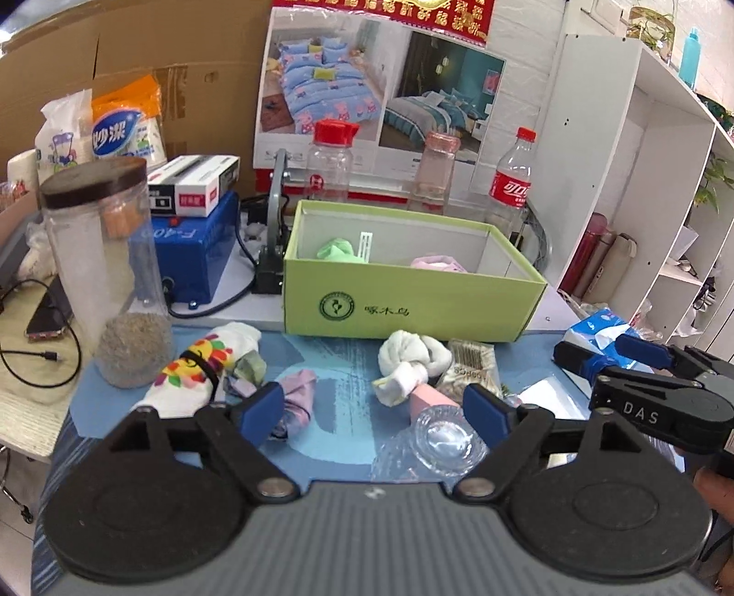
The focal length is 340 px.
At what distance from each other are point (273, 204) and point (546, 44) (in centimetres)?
58.6

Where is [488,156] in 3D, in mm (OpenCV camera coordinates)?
(212, -285, 590)

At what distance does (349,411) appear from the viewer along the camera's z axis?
11.78 inches

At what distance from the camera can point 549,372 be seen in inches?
15.31

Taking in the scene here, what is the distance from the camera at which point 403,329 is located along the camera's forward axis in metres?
0.357

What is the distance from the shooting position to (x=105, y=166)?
181 mm

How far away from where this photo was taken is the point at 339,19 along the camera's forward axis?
1.267 ft

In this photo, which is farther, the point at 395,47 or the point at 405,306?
the point at 395,47

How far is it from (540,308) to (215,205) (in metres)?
0.477

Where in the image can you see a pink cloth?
(435, 264)

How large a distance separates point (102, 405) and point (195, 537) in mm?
302

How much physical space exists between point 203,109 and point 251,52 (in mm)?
121

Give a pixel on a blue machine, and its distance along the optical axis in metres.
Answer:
(197, 247), 0.313 metres

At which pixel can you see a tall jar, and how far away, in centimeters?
(98, 247), 17.9 centimeters

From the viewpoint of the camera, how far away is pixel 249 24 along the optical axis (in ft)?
1.199

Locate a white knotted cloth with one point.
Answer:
[410,359]

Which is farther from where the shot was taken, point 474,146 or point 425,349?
point 474,146

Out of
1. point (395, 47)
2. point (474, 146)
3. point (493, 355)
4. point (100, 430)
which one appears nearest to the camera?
point (100, 430)

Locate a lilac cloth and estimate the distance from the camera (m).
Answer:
(296, 396), 0.263 m

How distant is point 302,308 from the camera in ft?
1.059

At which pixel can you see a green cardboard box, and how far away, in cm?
(413, 302), 33.6 cm

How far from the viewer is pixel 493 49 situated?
453mm

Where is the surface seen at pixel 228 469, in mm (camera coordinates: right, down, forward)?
(-34, 37, 65)
